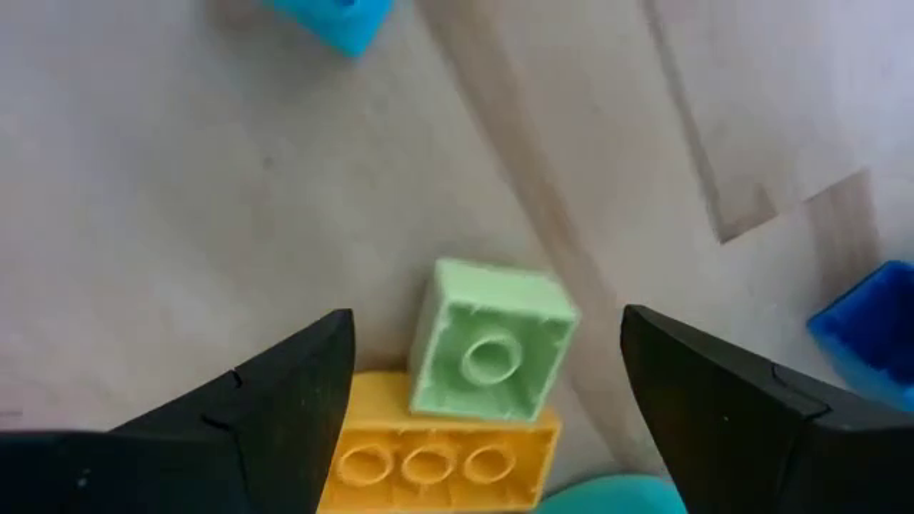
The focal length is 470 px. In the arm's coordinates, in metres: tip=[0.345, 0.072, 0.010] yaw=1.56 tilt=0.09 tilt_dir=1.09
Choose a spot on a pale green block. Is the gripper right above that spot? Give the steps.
Pale green block: at (493, 343)
Going straight down, the gripper lands at: (499, 334)
Offset right in the image ~ -0.002 m
Offset up in the image ~ -0.002 m
Image right, in the arm's axes = (cos(yaw), sin(yaw)) = (cos(1.56), sin(1.56)) = (0.011, 1.000)
Image up, in the arm's axes = (-sin(yaw), cos(yaw)) = (-1.000, 0.011)
Move = offset right * image right + offset up * image up = -0.002 * (0.011, 1.000) + (-0.002) * (-1.000, 0.011) = (0.002, -0.002) m
New position = tip + move = (0.345, 0.072) + (0.002, -0.002) = (0.347, 0.070) m
Distance to move = sqrt(0.002**2 + (-0.002)**2) = 0.003 m
Lined up (within 0.02 m)? 0.003 < 0.02, so yes
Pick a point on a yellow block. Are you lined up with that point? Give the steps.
Yellow block: at (444, 460)
Going straight down, the gripper lands at: (499, 334)
Offset right in the image ~ -0.014 m
Offset up in the image ~ -0.036 m
Image right, in the arm's axes = (cos(yaw), sin(yaw)) = (cos(1.56), sin(1.56)) = (0.011, 1.000)
Image up, in the arm's axes = (-sin(yaw), cos(yaw)) = (-1.000, 0.011)
Move = offset right * image right + offset up * image up = -0.014 * (0.011, 1.000) + (-0.036) * (-1.000, 0.011) = (0.036, -0.014) m
New position = tip + move = (0.345, 0.072) + (0.036, -0.014) = (0.381, 0.058) m
Distance to move = sqrt(0.036**2 + (-0.014)**2) = 0.039 m
Lined up (within 0.02 m)? 0.039 >= 0.02, so no
